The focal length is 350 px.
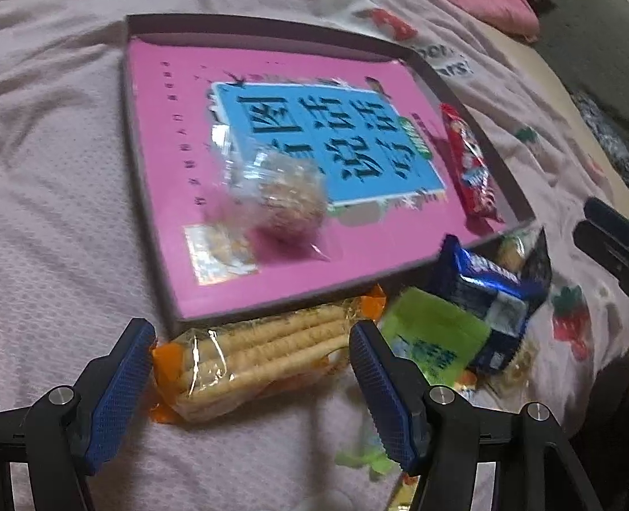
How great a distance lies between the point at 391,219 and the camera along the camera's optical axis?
8.98 inches

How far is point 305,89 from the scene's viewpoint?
25.8cm

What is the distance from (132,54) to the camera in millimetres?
193

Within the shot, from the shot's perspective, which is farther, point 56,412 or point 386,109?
point 386,109

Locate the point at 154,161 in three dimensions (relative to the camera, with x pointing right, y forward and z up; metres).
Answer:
(-0.086, 0.172, 0.051)

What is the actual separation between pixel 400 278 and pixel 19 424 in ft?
0.569

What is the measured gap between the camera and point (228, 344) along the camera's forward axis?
119mm

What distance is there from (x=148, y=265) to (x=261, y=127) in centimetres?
12.1

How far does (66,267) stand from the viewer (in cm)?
12.6

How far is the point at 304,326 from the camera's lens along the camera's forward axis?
0.138 metres

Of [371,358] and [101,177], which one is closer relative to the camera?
[371,358]

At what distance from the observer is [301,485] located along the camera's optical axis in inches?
5.32

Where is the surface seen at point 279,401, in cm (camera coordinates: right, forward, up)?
(-1.4, 15.0, -6.6)

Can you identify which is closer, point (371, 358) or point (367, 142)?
point (371, 358)

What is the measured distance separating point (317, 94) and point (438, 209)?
13.0 cm

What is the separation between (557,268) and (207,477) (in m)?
0.318

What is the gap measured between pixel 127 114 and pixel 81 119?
34mm

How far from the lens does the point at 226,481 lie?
122 millimetres

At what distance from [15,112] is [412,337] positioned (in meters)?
0.256

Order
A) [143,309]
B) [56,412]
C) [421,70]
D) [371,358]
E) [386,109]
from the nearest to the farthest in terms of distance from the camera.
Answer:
[56,412]
[371,358]
[143,309]
[386,109]
[421,70]

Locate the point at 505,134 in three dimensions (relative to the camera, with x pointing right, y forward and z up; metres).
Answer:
(0.241, 0.370, 0.141)

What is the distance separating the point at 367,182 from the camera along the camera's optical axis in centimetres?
23.5

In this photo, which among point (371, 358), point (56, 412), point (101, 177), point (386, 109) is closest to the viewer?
point (56, 412)
